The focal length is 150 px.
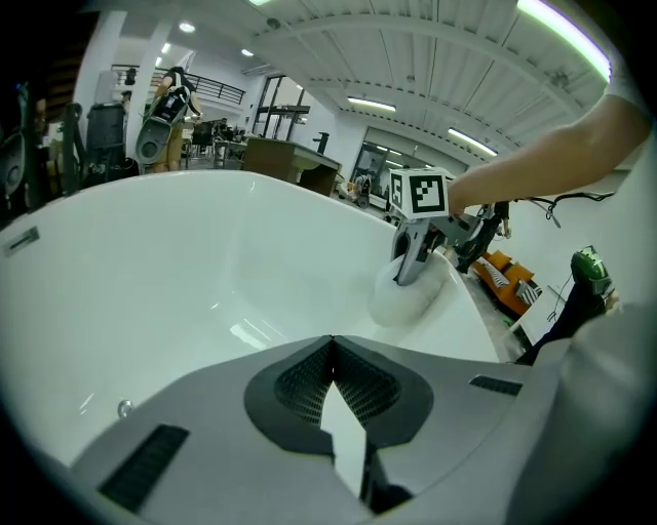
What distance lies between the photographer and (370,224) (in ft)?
1.329

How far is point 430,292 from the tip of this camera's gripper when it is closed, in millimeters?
210

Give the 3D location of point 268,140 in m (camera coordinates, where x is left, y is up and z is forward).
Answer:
(0.423, 0.825, 0.868)

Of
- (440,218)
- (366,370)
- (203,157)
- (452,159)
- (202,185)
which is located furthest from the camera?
(452,159)

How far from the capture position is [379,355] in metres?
0.070

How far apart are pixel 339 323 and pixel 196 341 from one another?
47.6cm

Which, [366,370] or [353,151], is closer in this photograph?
[366,370]

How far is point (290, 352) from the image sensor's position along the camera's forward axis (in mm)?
80

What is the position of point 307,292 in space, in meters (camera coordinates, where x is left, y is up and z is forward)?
(0.071, -0.102, 0.478)

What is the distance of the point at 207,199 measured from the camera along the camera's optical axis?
1.271 ft

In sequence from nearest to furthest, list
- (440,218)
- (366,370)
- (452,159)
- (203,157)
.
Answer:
1. (366,370)
2. (440,218)
3. (203,157)
4. (452,159)

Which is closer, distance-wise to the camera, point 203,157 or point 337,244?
point 337,244

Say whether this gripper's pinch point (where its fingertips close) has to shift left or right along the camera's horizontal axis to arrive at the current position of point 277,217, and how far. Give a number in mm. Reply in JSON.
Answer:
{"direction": "left", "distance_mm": 183}

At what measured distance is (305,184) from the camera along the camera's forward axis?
160.3 centimetres

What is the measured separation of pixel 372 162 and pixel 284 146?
487.6 cm

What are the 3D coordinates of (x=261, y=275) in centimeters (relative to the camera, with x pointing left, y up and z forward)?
(24.6, -5.3, 52.6)

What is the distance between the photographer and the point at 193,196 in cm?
34.2

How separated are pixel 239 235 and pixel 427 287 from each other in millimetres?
595

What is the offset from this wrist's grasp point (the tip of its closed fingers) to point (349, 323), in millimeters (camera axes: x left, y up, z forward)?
(-51, -137, 333)

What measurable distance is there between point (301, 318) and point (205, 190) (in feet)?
1.667

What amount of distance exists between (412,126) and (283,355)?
6072 millimetres

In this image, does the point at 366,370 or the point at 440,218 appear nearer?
the point at 366,370

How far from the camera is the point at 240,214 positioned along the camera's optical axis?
1.665ft

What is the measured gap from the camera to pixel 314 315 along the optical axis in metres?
0.475

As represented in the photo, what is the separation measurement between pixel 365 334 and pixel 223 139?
10.958ft

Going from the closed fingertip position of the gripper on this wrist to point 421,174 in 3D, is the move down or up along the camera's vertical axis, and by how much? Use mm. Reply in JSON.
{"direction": "up", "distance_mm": 171}

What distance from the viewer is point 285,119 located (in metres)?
4.379
